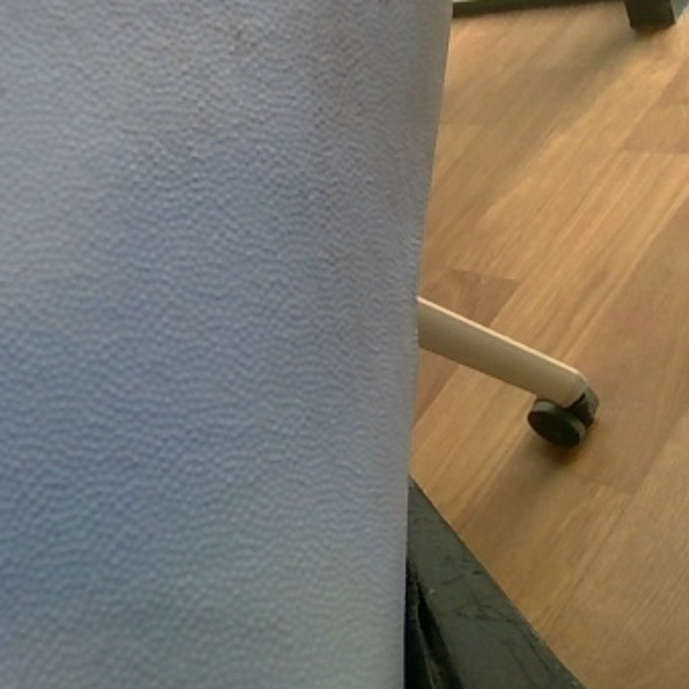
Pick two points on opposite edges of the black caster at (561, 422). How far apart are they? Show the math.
Actual span ≈ 5.3 cm
Endpoints: (532, 428), (594, 416)
Apparent span = √((594 - 532)² + (428 - 416)²) = 63 px
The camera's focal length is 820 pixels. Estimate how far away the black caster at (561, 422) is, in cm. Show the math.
Distance = focal length · actual span / apparent span = 820 · 5.3 / 63 = 69.0 cm
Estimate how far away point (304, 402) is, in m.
0.064
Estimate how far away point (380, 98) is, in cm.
6.6
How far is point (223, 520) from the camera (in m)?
0.062
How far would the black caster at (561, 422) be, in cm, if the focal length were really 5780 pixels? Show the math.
Distance = focal length · actual span / apparent span = 5780 · 5.3 / 63 = 486.3 cm
